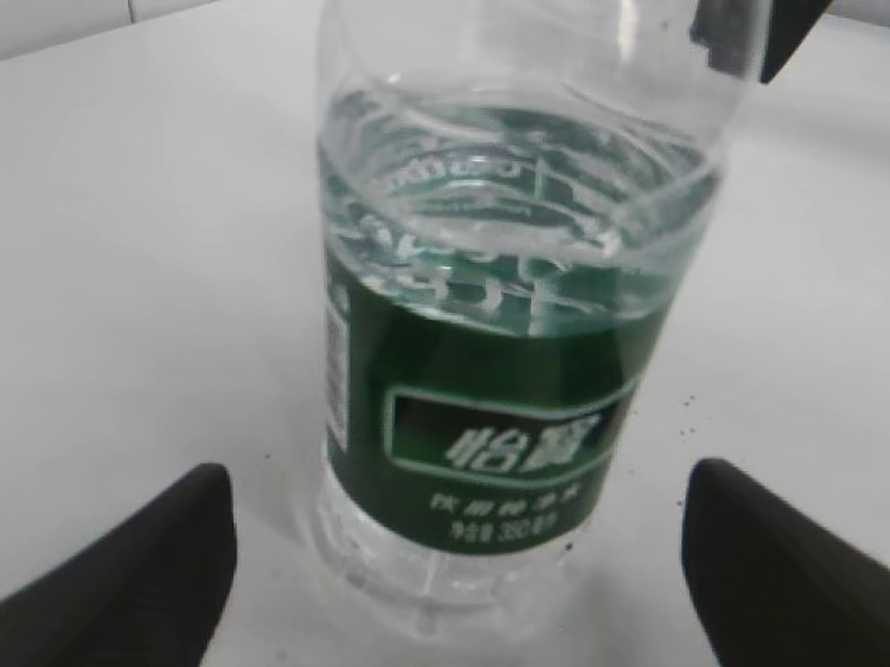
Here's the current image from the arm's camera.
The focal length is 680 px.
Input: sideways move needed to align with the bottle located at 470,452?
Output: About 0.1 centimetres to the right.
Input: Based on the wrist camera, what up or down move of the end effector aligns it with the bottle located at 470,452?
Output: A correction of 2.0 centimetres up.
